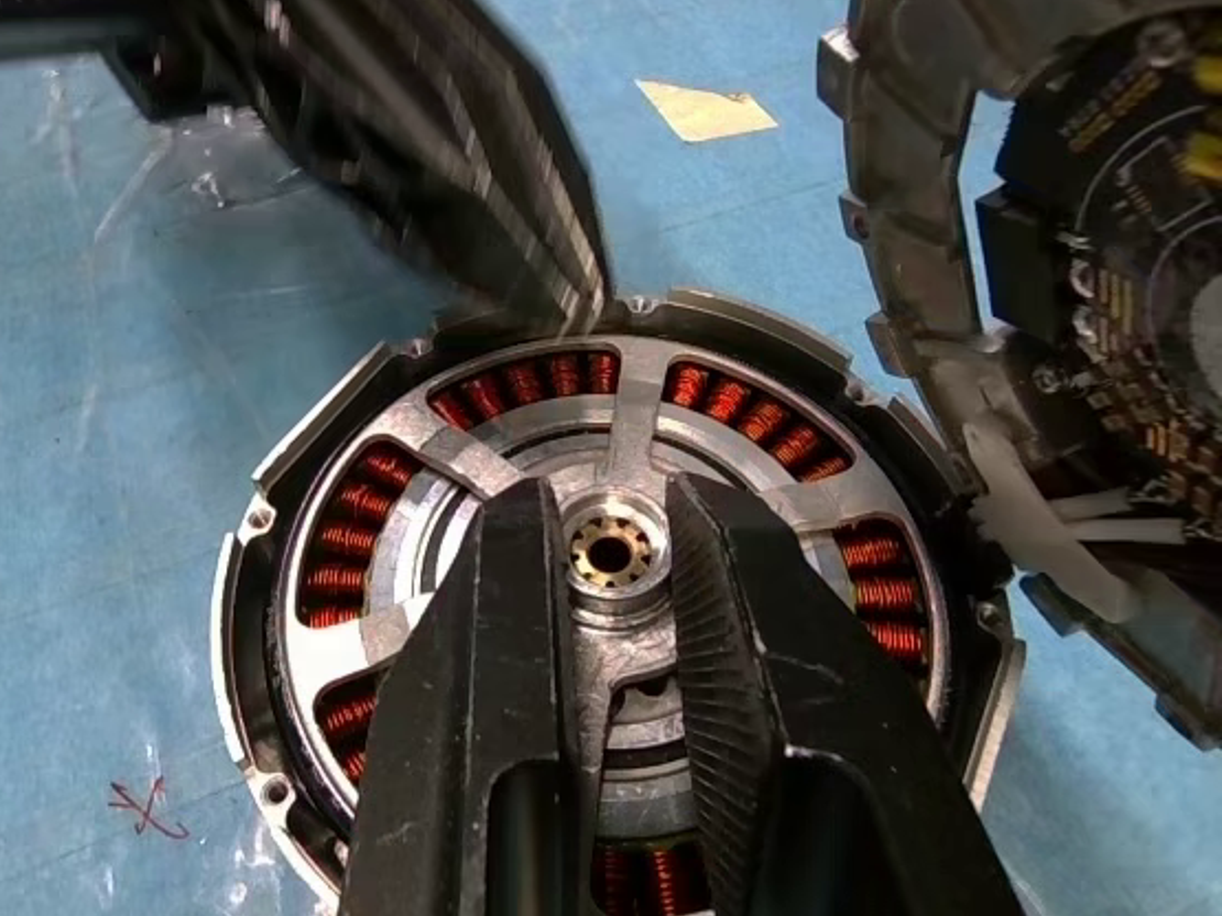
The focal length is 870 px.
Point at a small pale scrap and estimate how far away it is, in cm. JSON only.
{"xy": [701, 115], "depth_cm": 21.0}
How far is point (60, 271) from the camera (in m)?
0.177
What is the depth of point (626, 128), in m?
0.207
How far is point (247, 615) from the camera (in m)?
0.106
